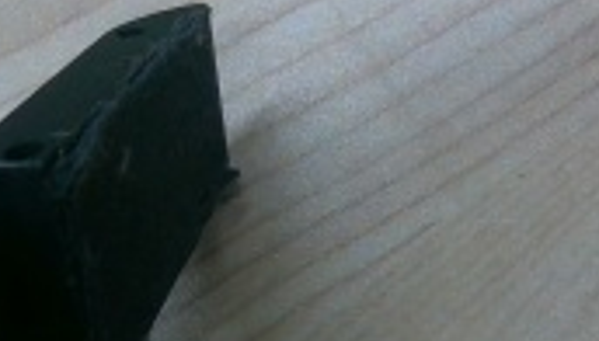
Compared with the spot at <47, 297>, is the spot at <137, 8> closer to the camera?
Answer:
no
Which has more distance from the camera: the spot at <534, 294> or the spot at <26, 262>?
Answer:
the spot at <534, 294>
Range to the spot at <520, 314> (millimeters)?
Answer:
101mm
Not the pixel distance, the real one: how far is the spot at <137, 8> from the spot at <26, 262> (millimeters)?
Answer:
59mm
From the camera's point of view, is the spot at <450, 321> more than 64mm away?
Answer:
yes
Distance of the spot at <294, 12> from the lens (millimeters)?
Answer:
117mm
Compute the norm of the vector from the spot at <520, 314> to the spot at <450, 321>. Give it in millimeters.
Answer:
9mm
